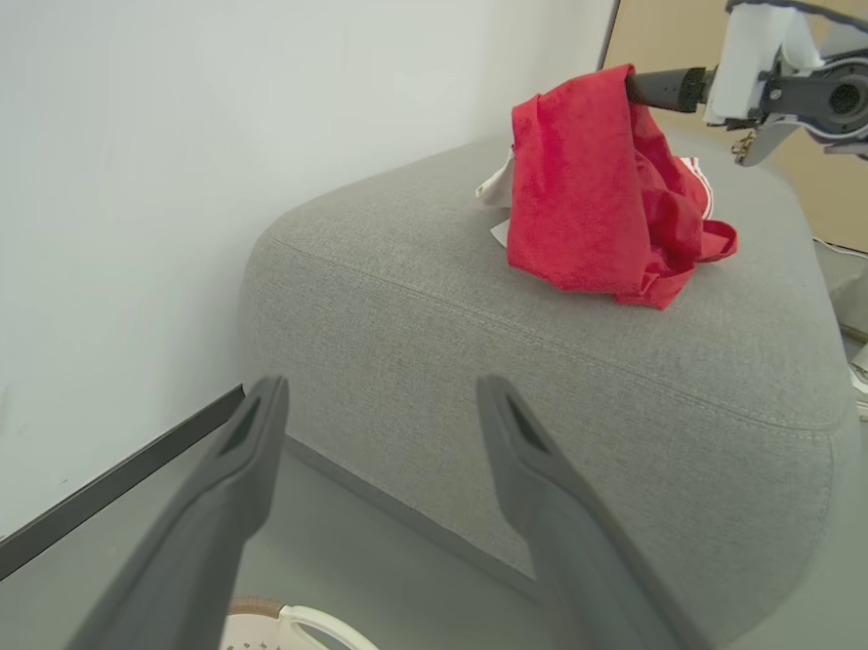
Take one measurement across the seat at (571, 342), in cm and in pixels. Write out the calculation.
Real span ≈ 49.8 cm
Opposite edges: (268, 229), (856, 450)
Span in pixels = √((856 - 268)² + (450 - 229)²) = 628 px
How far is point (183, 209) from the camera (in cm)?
51.1
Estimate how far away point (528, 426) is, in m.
0.090
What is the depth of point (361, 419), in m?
0.439
